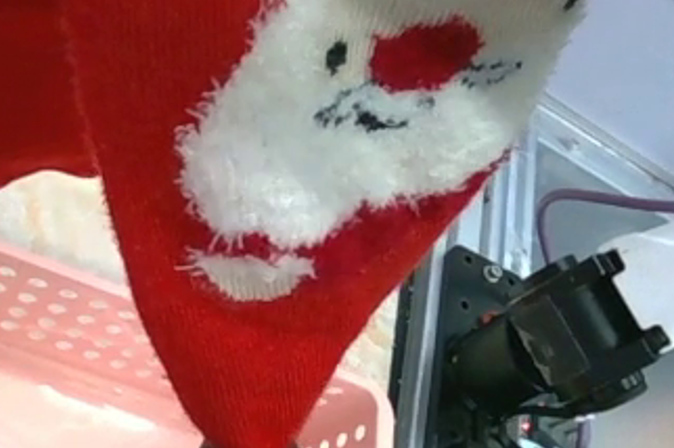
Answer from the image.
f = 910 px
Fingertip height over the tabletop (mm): 313
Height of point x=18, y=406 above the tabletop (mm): 0
